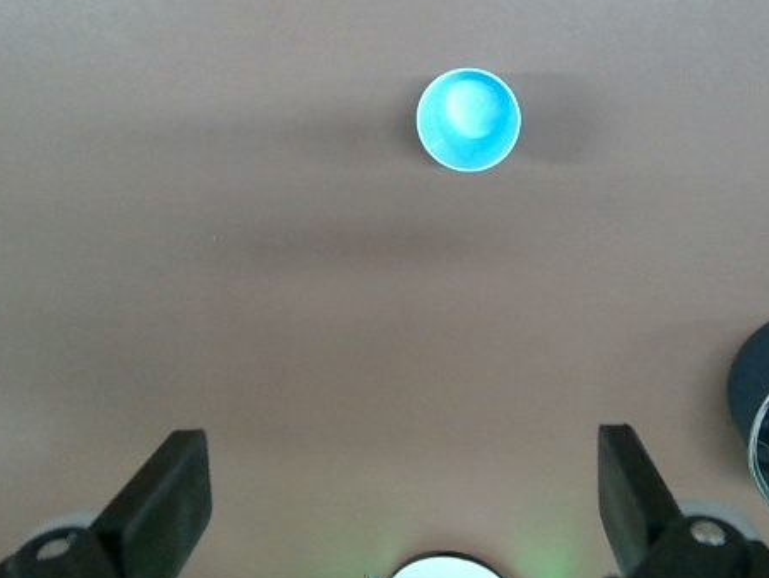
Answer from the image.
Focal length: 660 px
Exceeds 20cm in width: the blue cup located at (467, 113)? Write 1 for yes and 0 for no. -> 0
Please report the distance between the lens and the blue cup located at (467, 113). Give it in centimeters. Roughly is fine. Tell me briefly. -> Somewhere near 55cm.
